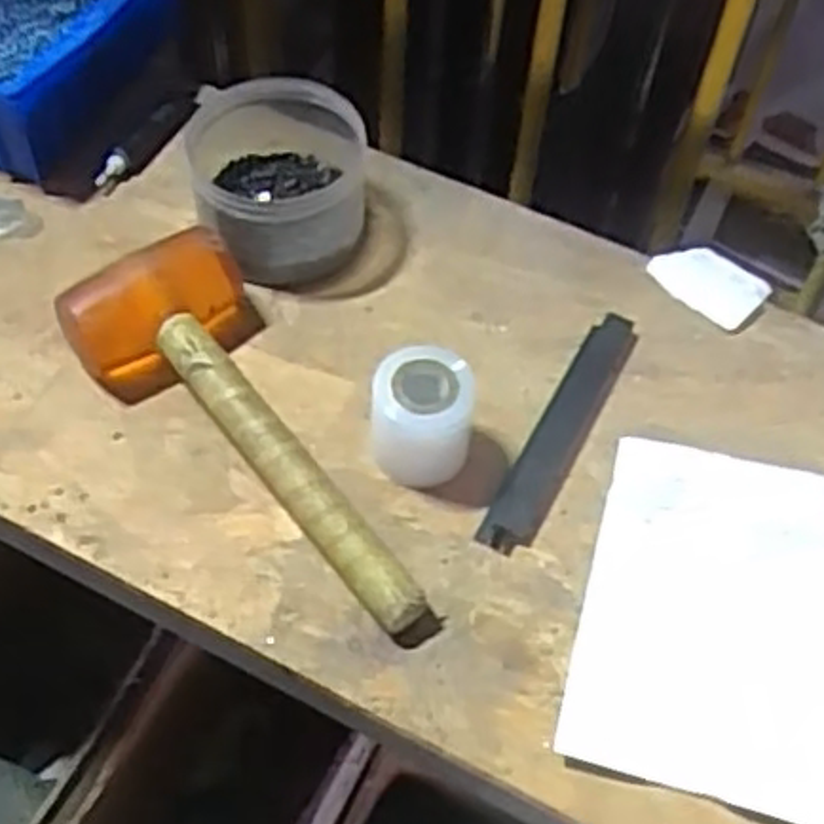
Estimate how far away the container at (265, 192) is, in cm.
75.1
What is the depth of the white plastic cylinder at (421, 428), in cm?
64.9
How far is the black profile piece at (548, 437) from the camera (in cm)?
68.4
